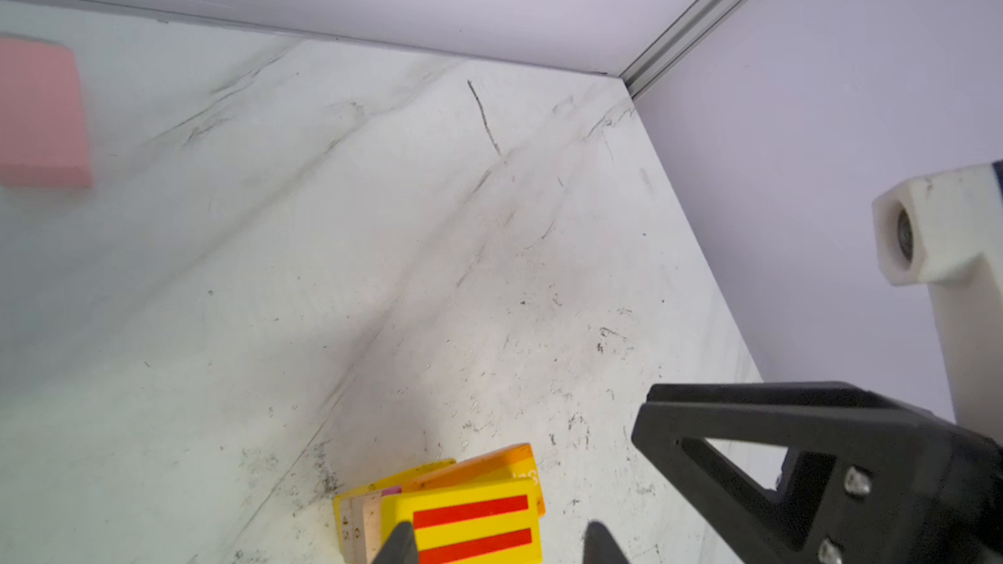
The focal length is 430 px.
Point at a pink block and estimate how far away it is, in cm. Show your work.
Location: (33, 99)
Endpoints: (30, 41), (42, 186)
Size in pixels = √((42 − 30)² + (186 − 41)²) = 145 px
Real size ≈ 6.3 cm
Depth = focal length × real size ÷ size in pixels = 430 × 6.3 ÷ 145 = 18.7 cm
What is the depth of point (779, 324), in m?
0.56
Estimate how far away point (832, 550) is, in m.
0.12
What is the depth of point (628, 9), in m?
0.47
